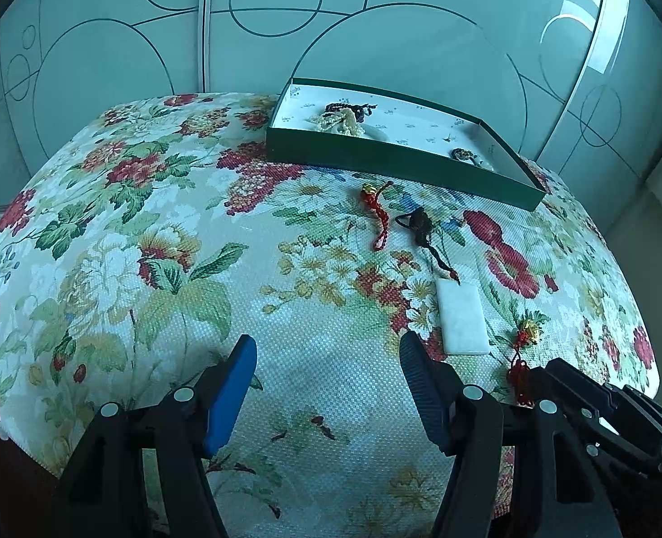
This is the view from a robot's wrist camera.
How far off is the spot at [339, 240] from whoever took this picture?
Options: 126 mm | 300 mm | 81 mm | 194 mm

194 mm

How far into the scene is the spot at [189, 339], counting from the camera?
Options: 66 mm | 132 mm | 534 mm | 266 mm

132 mm

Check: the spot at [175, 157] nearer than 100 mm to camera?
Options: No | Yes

No

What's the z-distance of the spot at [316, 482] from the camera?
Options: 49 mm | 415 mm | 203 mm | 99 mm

99 mm

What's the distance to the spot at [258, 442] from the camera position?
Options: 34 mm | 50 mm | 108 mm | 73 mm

108 mm

